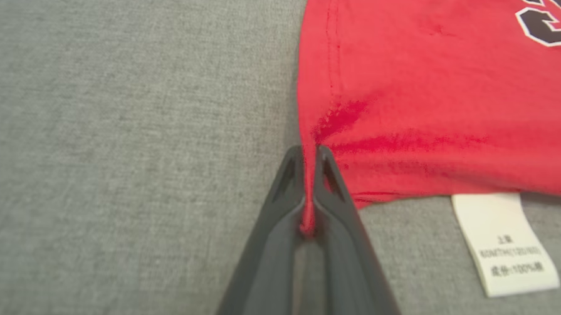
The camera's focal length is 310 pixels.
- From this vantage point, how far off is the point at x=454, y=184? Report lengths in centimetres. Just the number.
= 10.5
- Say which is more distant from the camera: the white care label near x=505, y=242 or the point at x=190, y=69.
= point at x=190, y=69
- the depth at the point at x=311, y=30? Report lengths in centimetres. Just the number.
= 14.2
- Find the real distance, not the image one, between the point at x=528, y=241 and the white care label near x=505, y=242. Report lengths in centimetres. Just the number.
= 0.9
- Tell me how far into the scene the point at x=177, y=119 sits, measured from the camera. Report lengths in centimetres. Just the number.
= 11.0
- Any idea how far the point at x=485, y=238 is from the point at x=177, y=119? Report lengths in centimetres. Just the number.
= 11.0
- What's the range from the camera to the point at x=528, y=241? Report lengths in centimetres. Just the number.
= 9.5
